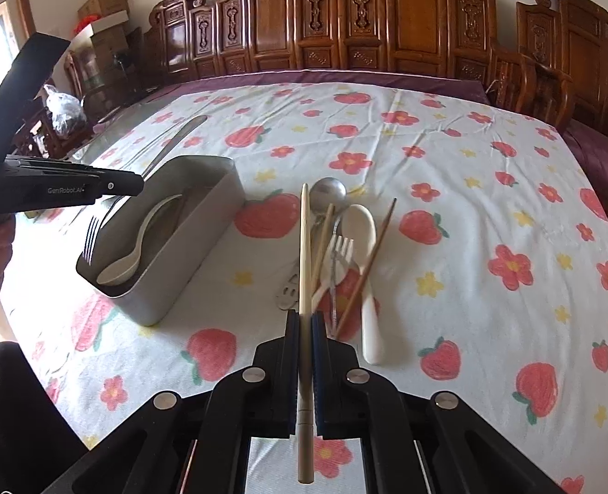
The spot at (255, 110) appears at a camera distance of 55.6 cm.
From the spot at (497, 112) to the spot at (177, 185) it is 64.8 cm.
Along the camera's viewing axis, the spot at (147, 124) is 65.8 cm out.
Of the spot at (177, 185) and the spot at (497, 112), the one with the larger depth is the spot at (497, 112).
The straight-line distance between the spot at (418, 100) and the spot at (147, 124) is 69.7 cm.
Between the spot at (272, 49) and the spot at (111, 348), the more distant from the lens is the spot at (272, 49).
From where the picture was taken, the spot at (418, 100) is about 51.4 cm away.
The actual distance between the spot at (272, 49) and the spot at (255, 110) is close to 94.1 cm.
